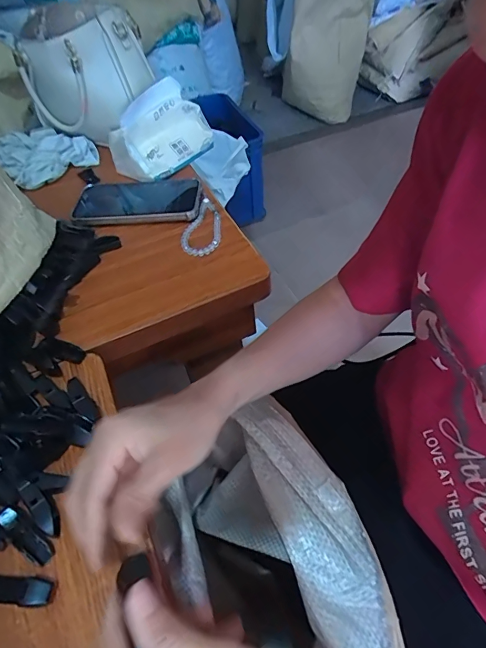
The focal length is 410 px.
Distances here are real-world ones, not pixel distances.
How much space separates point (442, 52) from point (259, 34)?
36.70 inches

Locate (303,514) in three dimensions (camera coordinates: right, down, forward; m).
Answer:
(0.052, 0.163, 0.355)

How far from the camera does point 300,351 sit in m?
0.355

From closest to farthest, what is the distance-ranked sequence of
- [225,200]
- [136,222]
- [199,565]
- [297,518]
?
[297,518] → [199,565] → [136,222] → [225,200]

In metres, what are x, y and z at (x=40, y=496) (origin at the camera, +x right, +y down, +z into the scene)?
(-0.151, 0.129, 0.307)

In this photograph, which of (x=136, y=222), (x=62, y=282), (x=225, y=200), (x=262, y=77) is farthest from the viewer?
(x=262, y=77)

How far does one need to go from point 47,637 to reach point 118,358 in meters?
0.240

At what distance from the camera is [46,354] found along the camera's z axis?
0.404m

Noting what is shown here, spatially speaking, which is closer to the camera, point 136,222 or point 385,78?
point 136,222

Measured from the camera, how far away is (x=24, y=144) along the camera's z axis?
629 mm

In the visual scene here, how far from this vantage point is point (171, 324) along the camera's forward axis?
44.2cm

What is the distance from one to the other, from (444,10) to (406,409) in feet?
6.251

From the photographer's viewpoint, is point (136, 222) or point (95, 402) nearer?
point (95, 402)

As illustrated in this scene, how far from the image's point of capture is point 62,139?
24.40 inches

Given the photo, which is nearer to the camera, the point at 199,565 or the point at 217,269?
the point at 199,565

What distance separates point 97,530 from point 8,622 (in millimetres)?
108

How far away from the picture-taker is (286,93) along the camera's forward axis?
1830 mm

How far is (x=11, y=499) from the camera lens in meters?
0.318

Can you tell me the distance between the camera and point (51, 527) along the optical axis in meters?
0.301

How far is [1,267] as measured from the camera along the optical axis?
387 mm

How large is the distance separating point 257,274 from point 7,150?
0.463 meters

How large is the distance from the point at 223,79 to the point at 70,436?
1.713 meters

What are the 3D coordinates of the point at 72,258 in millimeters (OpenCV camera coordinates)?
(-195, -75, 472)
